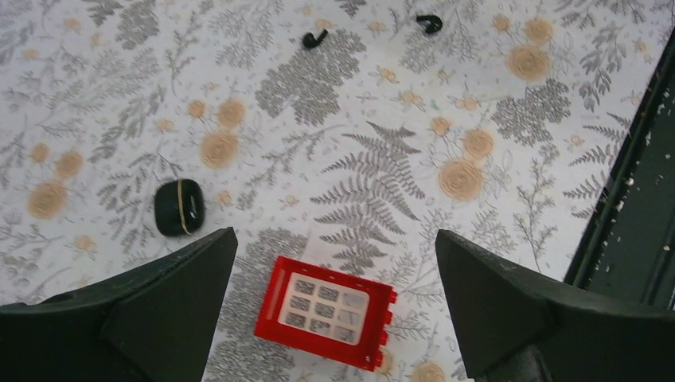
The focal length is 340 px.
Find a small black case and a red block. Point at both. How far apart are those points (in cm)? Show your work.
Small black case: pixel (179, 194), depth ~ 30.9 cm
Red block: pixel (324, 316), depth ~ 29.2 cm
Gap in the image plane ~ 16.8 cm
Depth gap = 30.9 - 29.2 = 1.7 cm
Total distance = sqrt(gap in the image plane**2 + depth gap**2) = sqrt(16.8**2 + 1.7**2) = 16.9 cm
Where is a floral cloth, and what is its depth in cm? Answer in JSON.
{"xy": [383, 137], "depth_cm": 33.5}
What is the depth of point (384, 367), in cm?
27.9
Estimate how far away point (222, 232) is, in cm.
13.5
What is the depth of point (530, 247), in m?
0.296
